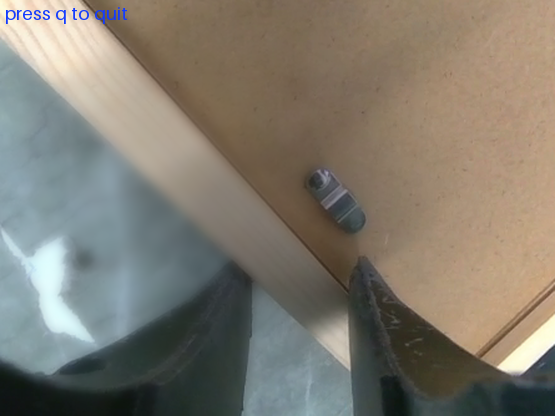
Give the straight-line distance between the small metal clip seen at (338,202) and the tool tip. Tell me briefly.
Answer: About 0.021 meters from the small metal clip seen at (338,202).
